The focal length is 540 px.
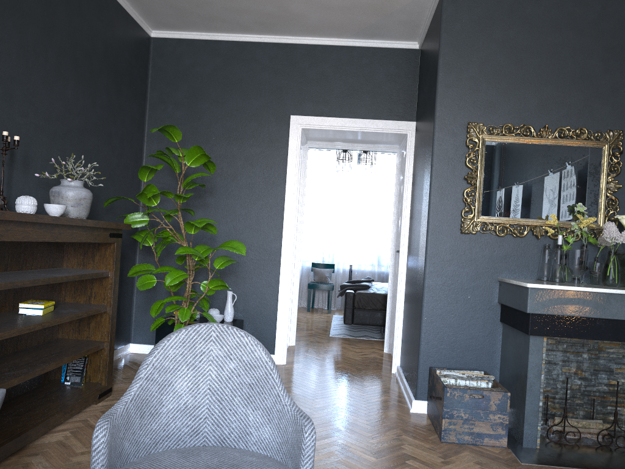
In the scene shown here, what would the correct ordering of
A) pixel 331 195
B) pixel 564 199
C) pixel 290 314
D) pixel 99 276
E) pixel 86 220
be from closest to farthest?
pixel 86 220
pixel 99 276
pixel 564 199
pixel 290 314
pixel 331 195

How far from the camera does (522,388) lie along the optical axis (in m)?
3.27

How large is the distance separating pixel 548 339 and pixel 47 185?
3.47 metres

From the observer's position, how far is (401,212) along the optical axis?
5.76 meters

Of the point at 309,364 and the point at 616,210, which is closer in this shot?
the point at 616,210

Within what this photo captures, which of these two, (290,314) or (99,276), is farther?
(290,314)

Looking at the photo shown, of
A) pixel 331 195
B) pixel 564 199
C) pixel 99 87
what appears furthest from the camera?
pixel 331 195

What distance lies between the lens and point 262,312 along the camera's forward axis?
499cm

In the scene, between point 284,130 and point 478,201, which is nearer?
point 478,201

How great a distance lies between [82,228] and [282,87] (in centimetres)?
254

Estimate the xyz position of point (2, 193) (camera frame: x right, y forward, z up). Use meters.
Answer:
(-1.62, 2.82, 0.26)

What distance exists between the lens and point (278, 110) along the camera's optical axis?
16.4ft

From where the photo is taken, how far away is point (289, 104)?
4.98m

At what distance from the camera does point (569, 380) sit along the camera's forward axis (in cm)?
367

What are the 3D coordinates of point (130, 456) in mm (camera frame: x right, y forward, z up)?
(-566, 1683, -663)

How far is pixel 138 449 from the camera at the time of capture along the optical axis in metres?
1.71

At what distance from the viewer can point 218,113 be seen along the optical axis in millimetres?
5023

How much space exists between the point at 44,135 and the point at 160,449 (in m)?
2.44

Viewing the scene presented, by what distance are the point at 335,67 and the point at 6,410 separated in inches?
147

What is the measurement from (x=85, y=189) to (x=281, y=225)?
2035 mm

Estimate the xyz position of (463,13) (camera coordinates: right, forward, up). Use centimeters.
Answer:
(105, 377, 160)

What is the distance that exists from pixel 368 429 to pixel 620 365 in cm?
179

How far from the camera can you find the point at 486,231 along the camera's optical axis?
3.75 m
